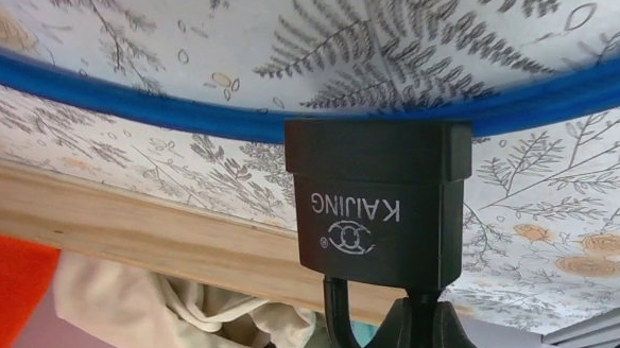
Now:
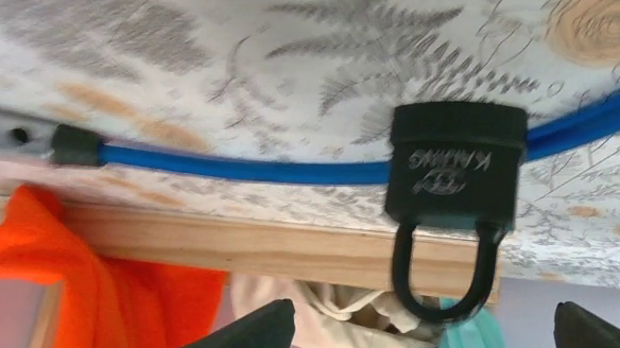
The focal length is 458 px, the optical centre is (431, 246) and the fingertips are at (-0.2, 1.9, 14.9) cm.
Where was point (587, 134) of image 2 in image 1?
[579, 106]
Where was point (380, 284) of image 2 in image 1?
[266, 292]
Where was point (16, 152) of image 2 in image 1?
out of view
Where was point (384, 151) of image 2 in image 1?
[298, 97]
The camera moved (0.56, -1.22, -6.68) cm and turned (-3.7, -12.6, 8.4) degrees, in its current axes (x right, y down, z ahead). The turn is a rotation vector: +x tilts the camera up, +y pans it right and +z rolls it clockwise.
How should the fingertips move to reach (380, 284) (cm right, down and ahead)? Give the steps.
In image 1: (266, 292)
Lens distortion: small
Corrected for the turn = (266, 292) rotated by (3.7, 12.6, -8.4) degrees = (379, 276)
Disparity in y = 276 − 284 = -8 px, too small to triangulate
Depth ≈ 41.3 cm
Right of the camera = (x − centre x) × depth ÷ focal length = (380 − 431) × 41.3 ÷ 458 = -4.6 cm
Down from the camera = (y − centre y) × depth ÷ focal length = (284 − 246) × 41.3 ÷ 458 = 3.4 cm
From the fingertips = (right, down, depth) − fingertips = (-4.6, 3.4, 41.3) − (-0.2, 1.9, 14.9) = (-4.4, 1.5, 26.4) cm
Between the fingers? no
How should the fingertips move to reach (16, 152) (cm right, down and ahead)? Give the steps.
In image 1: out of view, so can't triangulate
Depth ≈ 24.7 cm
Right of the camera ≈ -22.7 cm
Down from the camera ≈ -5.2 cm
From the fingertips = (right, down, depth) − fingertips = (-22.7, -5.2, 24.7) − (-0.2, 1.9, 14.9) = (-22.5, -7.1, 9.8) cm
Between the fingers? no
